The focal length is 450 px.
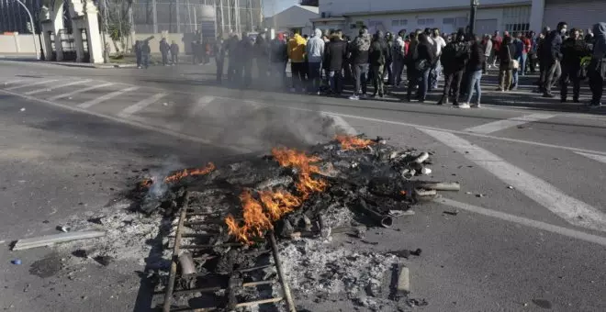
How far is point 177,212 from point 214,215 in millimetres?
398

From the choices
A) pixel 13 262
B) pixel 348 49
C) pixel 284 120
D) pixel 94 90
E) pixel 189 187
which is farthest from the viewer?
pixel 94 90

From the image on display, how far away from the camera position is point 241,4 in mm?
58625

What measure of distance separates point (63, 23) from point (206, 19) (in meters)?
18.3

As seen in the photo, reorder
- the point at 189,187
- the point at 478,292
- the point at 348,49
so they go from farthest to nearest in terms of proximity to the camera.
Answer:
the point at 348,49, the point at 189,187, the point at 478,292

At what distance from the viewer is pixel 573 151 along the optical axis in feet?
22.8

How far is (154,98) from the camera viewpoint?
14047mm

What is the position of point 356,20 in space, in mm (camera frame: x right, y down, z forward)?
(4631, -11677, 39219)

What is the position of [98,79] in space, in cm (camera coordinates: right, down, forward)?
(-935, -351, 2081)

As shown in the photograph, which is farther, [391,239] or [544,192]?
[544,192]

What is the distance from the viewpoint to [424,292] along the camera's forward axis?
3301 millimetres

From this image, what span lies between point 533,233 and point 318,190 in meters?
2.16

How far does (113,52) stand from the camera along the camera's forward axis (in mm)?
44250

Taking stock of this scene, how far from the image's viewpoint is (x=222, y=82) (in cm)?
1830

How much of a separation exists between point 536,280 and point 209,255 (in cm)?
257

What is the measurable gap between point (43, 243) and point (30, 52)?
205 ft

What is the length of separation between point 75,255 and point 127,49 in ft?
160

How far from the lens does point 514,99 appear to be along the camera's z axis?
12.4m

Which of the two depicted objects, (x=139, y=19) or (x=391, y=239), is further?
(x=139, y=19)

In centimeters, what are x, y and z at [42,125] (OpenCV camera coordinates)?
(-586, -69, 1024)

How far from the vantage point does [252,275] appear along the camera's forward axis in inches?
140

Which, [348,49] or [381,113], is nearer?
[381,113]

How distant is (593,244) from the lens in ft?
13.0
